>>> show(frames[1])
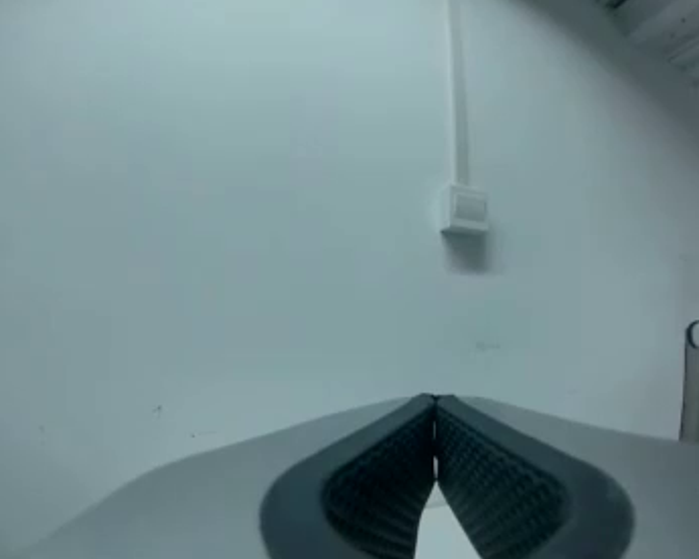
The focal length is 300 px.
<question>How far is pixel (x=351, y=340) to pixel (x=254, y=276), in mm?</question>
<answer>187 mm</answer>
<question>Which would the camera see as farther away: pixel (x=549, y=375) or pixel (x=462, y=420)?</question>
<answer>pixel (x=549, y=375)</answer>
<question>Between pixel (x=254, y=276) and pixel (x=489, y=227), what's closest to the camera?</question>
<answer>pixel (x=254, y=276)</answer>
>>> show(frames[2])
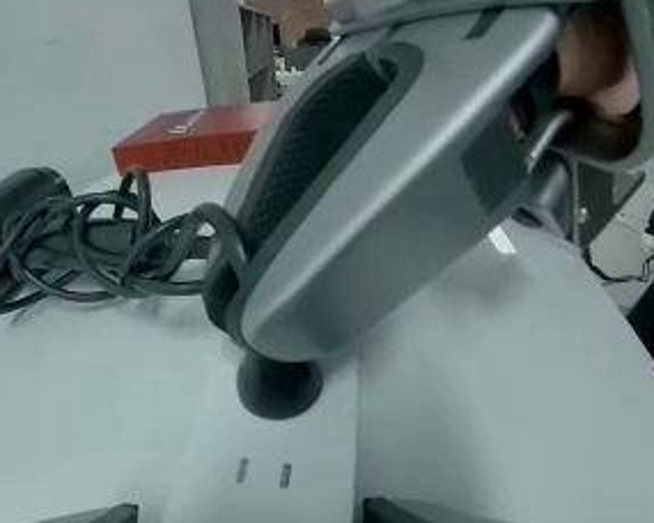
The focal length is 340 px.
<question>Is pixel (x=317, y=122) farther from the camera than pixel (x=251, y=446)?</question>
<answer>yes</answer>
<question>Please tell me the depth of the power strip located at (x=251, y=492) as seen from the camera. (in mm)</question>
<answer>75 mm</answer>
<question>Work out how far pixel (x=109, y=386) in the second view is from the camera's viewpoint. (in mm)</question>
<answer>135 mm</answer>
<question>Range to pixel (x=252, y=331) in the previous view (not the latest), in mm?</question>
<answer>485 mm</answer>
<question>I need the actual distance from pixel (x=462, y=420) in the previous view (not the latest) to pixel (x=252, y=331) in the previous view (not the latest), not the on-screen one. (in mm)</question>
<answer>439 mm</answer>
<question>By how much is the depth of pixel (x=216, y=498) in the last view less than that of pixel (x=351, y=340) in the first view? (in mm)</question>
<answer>438 mm</answer>
